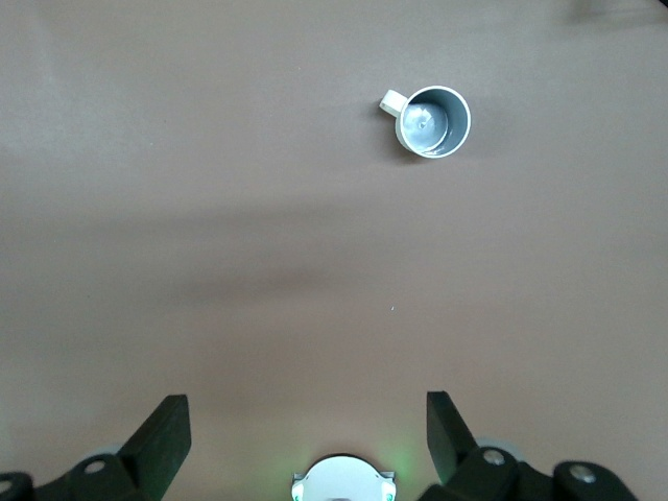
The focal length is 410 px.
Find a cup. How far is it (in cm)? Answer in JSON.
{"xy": [432, 127], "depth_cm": 55.6}
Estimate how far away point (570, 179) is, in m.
0.569
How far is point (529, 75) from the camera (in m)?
0.536
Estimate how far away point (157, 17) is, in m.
0.539
